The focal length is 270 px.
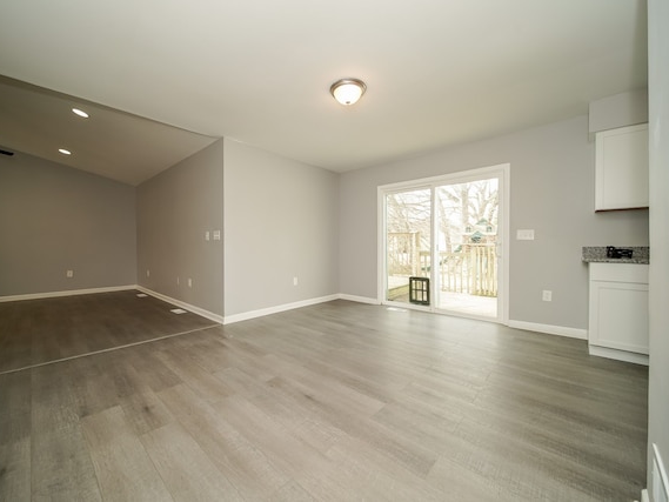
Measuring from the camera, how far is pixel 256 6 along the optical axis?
1526mm

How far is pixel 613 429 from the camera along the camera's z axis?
5.06 ft

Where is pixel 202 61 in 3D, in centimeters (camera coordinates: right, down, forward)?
(-100, -142, 197)

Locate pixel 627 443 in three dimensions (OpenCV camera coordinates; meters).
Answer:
(1.47, 0.98, 1.43)

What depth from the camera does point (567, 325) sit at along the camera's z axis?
3085 mm

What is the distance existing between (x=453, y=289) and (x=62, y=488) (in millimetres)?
5360

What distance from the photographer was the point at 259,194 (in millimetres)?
3839

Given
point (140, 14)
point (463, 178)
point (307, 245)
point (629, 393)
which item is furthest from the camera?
point (307, 245)

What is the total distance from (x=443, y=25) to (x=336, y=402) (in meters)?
2.49

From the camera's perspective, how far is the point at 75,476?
114cm

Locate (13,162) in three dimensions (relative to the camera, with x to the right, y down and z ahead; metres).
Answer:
(-6.18, -1.69, 4.83)

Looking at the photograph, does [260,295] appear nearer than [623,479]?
No

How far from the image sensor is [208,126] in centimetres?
308

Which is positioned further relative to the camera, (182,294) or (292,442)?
(182,294)

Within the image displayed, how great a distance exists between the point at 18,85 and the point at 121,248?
4.26 metres

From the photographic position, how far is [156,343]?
2.72 m

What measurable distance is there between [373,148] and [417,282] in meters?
2.31

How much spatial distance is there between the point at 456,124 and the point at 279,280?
3118mm

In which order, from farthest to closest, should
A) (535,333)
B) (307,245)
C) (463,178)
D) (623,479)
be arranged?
(307,245)
(463,178)
(535,333)
(623,479)

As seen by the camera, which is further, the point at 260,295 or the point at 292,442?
the point at 260,295

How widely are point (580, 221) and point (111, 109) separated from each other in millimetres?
5348

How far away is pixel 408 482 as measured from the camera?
3.83ft

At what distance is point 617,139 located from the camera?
2.66 meters
